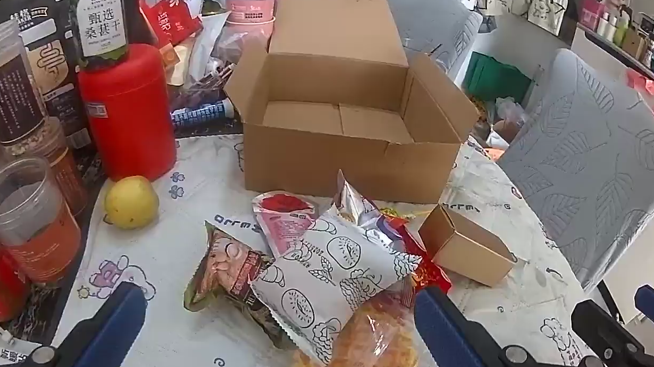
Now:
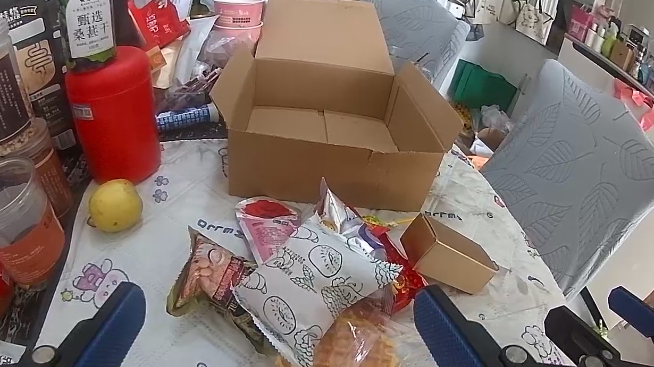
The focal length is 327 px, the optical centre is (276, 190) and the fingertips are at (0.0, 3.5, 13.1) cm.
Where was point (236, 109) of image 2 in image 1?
[251, 104]
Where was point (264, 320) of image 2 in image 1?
[282, 314]
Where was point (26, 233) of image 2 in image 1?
[41, 232]
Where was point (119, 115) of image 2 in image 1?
[134, 112]
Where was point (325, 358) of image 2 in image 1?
[344, 352]
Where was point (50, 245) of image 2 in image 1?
[66, 242]
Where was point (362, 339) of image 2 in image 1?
[381, 332]
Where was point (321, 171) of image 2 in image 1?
[338, 163]
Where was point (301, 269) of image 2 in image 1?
[320, 261]
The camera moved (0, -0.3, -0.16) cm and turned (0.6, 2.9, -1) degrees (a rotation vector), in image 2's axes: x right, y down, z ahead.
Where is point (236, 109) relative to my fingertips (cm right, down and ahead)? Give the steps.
Same point in image 1: (251, 104)
Lens distortion: small
Corrected for the turn = (251, 104) rotated by (-0.6, -2.9, 1) degrees = (236, 107)
Disparity in y = 107 - 109 = -2 px, too small to triangulate
Depth ≈ 35.3 cm
Right of the camera ≈ -4.4 cm
Down from the camera ≈ -8.9 cm
Offset = (right, down, depth) - fingertips = (-4.4, -8.9, 35.3) - (0.0, 3.5, 13.1) = (-4.4, -12.4, 22.2) cm
Between the fingers? no
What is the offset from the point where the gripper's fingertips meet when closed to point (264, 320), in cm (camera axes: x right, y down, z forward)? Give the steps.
Same point in image 1: (282, 314)
Lens distortion: small
Corrected for the turn = (282, 314) rotated by (-0.6, -2.9, 1) degrees = (263, 318)
Disparity in y = 318 - 320 = -2 px, too small to triangulate
Depth ≈ 20.2 cm
Right of the camera ≈ -0.8 cm
Down from the camera ≈ 8.5 cm
Offset = (right, down, depth) - fingertips = (-0.8, 8.5, 20.2) - (0.0, 3.5, 13.1) = (-0.8, 5.0, 7.1) cm
Between the fingers? no
